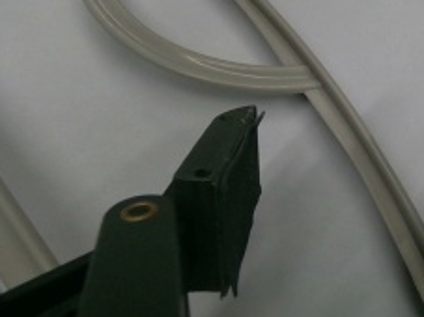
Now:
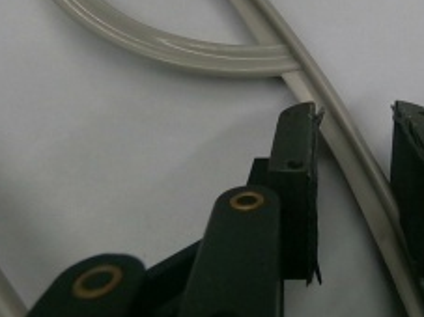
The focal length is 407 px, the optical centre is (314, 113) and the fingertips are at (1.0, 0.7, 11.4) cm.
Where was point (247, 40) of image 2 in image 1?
[271, 61]
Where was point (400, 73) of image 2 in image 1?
[407, 93]
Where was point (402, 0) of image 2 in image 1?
[407, 29]
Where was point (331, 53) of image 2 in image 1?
[346, 74]
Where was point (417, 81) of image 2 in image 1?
[423, 99]
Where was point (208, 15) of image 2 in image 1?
[234, 39]
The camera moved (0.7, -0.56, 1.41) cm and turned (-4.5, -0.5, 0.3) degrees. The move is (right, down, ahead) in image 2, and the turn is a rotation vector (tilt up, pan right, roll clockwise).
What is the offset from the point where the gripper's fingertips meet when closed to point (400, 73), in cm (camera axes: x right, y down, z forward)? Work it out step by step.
Same point in image 1: (407, 93)
Lens distortion: small
Without the rotation = (407, 93) rotated by (4.5, 0.5, -0.3) degrees = (411, 60)
Parallax in y = 60 - 73 = -13 px
Pixels from centre = 60 - 113 = -53 px
Depth = (focal length × move down - pixels from centre × move ahead) / parallax = (407 × (-0.56) - (-53) × 1.41) / (-13) = (-227.92 - (-74.73)) / (-13) = -153.19 / (-13) = 11.8 cm
Right of the camera = (x - centre x) × depth / focal length = (400 - 314) × 11.8 / 407 = 2.5 cm
Down from the camera = (y - centre y) × depth / focal length = (73 - 113) × 11.8 / 407 = -1.2 cm
Offset = (right, down, depth) - fingertips = (2.5, -1.2, 11.8) - (1.0, 0.7, 11.4) = (1.5, -1.9, 0.4) cm
Is that point where the fingertips would close? maybe
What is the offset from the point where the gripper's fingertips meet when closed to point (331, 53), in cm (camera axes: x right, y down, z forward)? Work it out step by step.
Same point in image 1: (346, 74)
Lens distortion: small
Without the rotation = (346, 74) rotated by (4.5, 0.5, -0.3) degrees = (350, 41)
Parallax in x = 350 - 331 = 19 px
Pixels from centre = 350 - 314 = 36 px
Depth = (focal length × move right - pixels from centre × move ahead) / parallax = (407 × 0.7 - 36 × 1.41) / 19 = (284.9 - 50.76) / 19 = 234.14 / 19 = 12.3 cm
Right of the camera = (x - centre x) × depth / focal length = (331 - 314) × 12.3 / 407 = 0.5 cm
Down from the camera = (y - centre y) × depth / focal length = (53 - 113) × 12.3 / 407 = -1.8 cm
Offset = (right, down, depth) - fingertips = (0.5, -1.8, 12.3) - (1.0, 0.7, 11.4) = (-0.5, -2.5, 0.9) cm
Is that point where the fingertips would close? no
